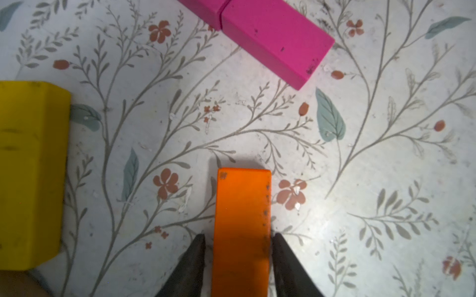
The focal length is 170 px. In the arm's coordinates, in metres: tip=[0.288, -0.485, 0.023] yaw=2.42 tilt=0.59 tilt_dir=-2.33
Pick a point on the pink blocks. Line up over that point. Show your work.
Pink blocks: pixel (273, 43)
Going straight down, the gripper lands at: (238, 241)
Offset right in the picture ≈ 0.019 m
Offset up in the picture ≈ 0.102 m
Picture right, in the arm's axes = (cos(yaw), sin(yaw)) = (cos(2.42), sin(2.42)) = (-0.751, 0.661)
Picture up, in the arm's axes = (-sin(yaw), cos(yaw)) = (-0.661, -0.751)
Move = offset right * picture right + offset up * picture up = 0.019 * (-0.751, 0.661) + 0.102 * (-0.661, -0.751) = (-0.082, -0.064) m
Target = tip + move = (0.288, -0.485) + (-0.082, -0.064) = (0.206, -0.549) m
Length of the move = sqrt((-0.082)^2 + (-0.064)^2) = 0.104 m
Lined up to begin with (within 0.02 m)? 0.104 >= 0.02, so no
